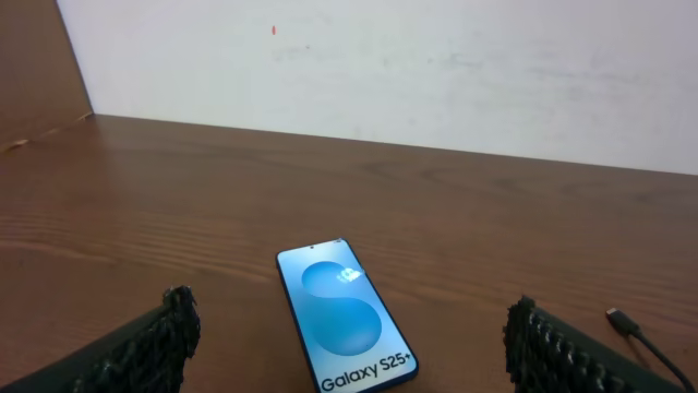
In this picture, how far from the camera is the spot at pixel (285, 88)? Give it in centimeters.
Roughly 58.0 cm.

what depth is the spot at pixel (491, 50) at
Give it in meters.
Estimated at 0.516 m.

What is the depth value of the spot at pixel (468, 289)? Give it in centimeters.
The camera is 33.1 cm from the spot at pixel (468, 289).

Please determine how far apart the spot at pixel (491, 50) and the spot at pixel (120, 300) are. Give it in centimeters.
About 54.6 cm apart.

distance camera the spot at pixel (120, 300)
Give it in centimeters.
Depth: 29.5 cm.

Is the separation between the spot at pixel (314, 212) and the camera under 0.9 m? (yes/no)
Yes

